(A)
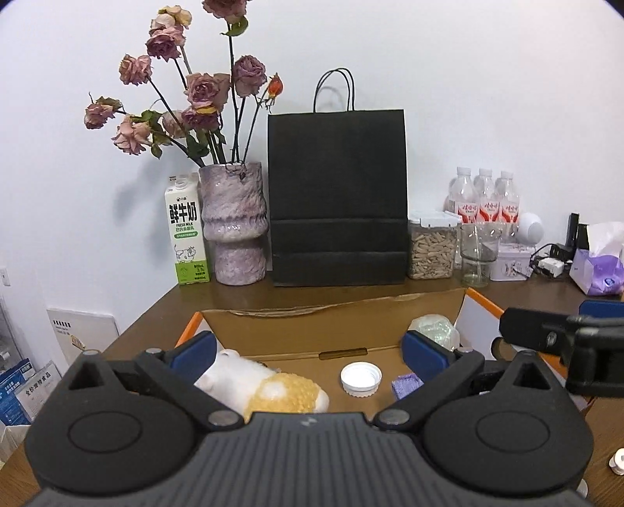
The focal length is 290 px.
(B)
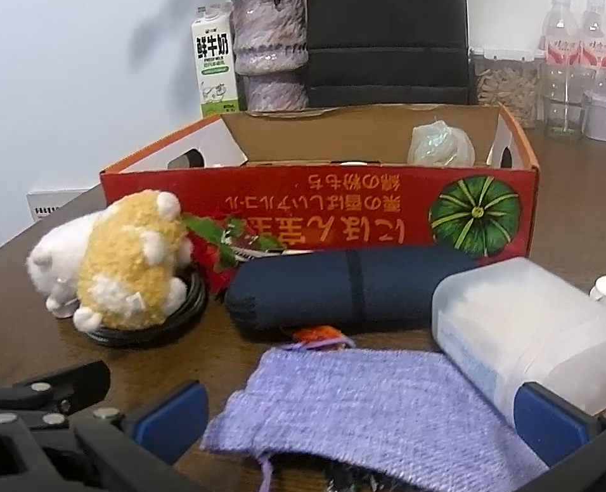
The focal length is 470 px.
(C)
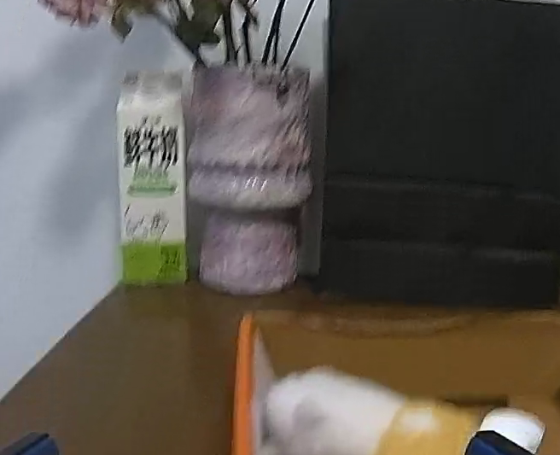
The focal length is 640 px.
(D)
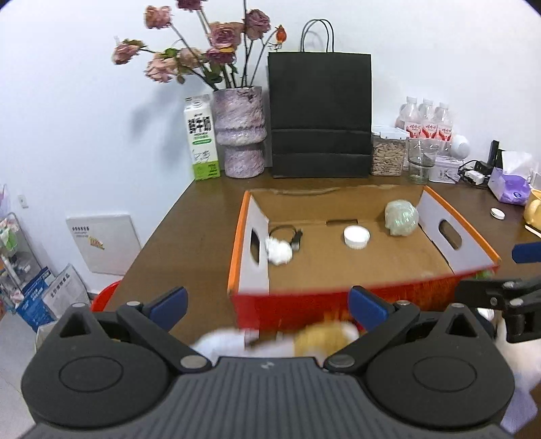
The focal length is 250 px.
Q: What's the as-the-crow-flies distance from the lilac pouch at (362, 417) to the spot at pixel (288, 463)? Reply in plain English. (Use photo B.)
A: That's roughly 43 mm.
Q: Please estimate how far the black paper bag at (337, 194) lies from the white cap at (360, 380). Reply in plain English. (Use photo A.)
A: Around 343 mm.
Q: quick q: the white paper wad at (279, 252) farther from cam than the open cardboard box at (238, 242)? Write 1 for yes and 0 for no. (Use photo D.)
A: 1
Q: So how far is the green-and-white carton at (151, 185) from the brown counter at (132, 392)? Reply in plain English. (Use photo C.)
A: Best guess: 286 mm.
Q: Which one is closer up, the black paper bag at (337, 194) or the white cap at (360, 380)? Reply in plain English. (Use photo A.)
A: The white cap is the nearer one.
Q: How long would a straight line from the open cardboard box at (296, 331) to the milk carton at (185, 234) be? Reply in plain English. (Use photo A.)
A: Straight line: 369 mm.
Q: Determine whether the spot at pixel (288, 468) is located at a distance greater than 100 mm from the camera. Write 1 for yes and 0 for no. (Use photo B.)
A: 1
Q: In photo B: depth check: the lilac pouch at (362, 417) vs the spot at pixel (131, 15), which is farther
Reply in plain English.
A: The spot at pixel (131, 15), by depth.
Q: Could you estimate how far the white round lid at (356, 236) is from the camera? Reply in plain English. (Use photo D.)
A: I'd estimate 380 mm.
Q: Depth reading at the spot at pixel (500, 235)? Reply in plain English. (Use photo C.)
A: Looks like 640 mm.
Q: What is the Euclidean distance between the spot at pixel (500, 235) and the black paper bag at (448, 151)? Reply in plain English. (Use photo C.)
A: It comes to 103 mm.
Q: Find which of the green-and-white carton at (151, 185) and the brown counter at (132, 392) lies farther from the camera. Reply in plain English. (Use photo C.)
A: Farther: the green-and-white carton
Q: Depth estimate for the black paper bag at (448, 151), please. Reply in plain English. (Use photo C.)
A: Estimated at 634 mm.
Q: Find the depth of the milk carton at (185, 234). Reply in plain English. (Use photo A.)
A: I'd say 569 mm.
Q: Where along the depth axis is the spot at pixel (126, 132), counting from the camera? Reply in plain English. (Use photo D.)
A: I'd estimate 722 mm.
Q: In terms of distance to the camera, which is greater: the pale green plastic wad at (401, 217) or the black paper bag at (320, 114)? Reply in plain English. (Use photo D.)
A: It would be the black paper bag.
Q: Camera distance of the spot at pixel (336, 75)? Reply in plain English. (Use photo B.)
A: I'd say 730 mm.
